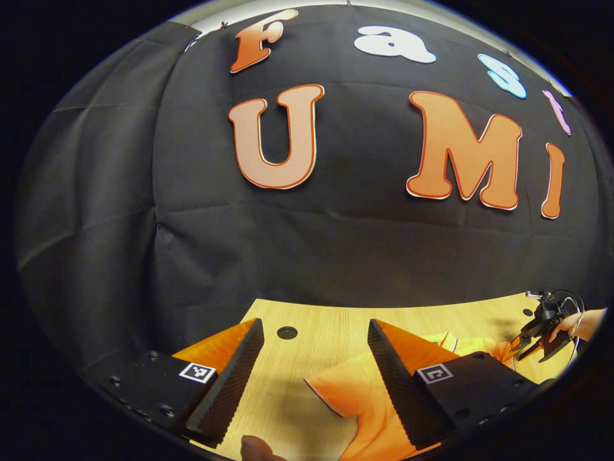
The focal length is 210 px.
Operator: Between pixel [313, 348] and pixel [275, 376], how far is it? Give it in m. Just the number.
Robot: 0.130
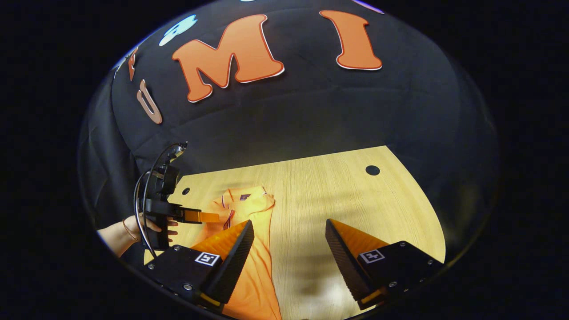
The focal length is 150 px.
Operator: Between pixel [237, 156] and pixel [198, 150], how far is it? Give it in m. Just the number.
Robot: 0.192
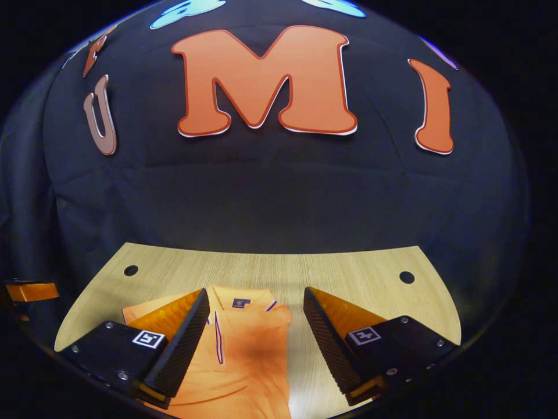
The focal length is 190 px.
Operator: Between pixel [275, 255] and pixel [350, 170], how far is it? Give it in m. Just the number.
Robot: 0.329
